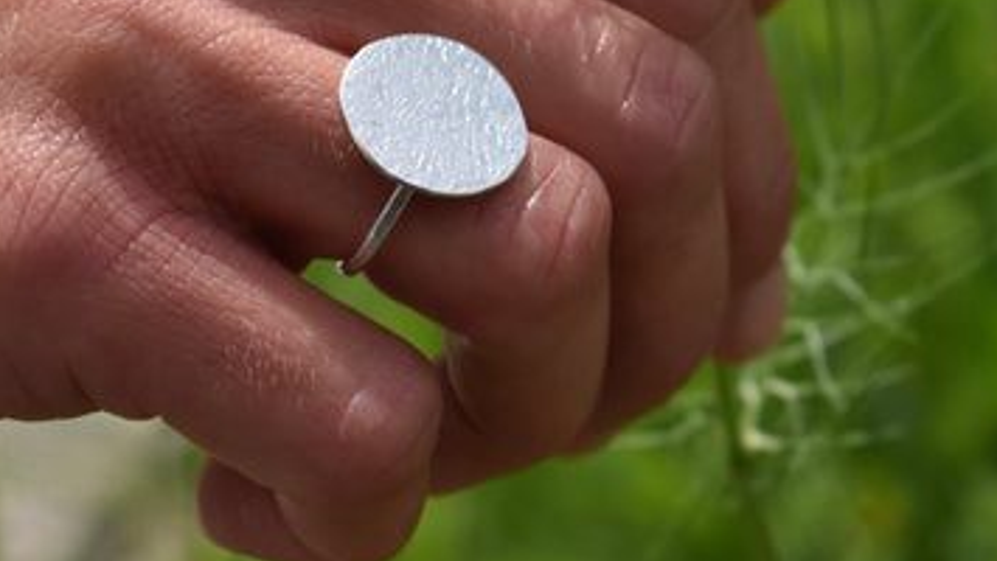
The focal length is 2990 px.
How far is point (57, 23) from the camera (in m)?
0.286
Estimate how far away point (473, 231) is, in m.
0.287
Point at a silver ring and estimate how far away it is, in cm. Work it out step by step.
Position in the image: (428, 124)
Edges: (358, 273), (453, 43)
Size in the image = √((453 - 358)² + (273 - 43)²) = 249 px
True size ≈ 2.4 cm
Depth = focal length · true size / size in the image = 2990 · 2.4 / 249 = 28.8 cm
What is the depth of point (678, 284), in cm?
30.3
